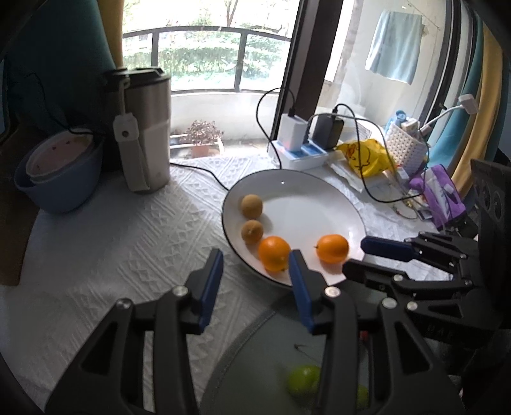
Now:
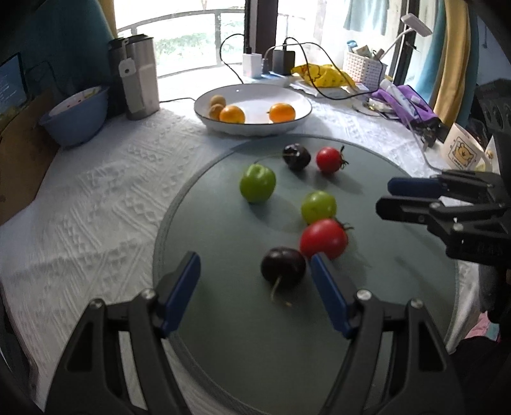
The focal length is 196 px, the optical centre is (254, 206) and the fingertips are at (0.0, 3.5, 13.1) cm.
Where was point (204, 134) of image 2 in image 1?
[234, 266]
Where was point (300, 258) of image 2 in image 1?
out of view
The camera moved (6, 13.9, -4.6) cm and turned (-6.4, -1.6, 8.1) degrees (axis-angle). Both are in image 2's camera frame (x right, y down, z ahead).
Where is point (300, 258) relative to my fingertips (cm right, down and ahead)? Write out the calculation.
In image 1: out of view, so can't triangulate
Estimated depth ≈ 11.7 cm
Right of the camera ≈ 2.9 cm
Down from the camera ≈ 3.3 cm
Offset = (right, down, depth) - fingertips = (2.9, 3.3, 11.7) - (0.0, 3.5, 13.1) = (2.9, -0.2, -1.4) cm
Would closing now pinch that exact spot? maybe
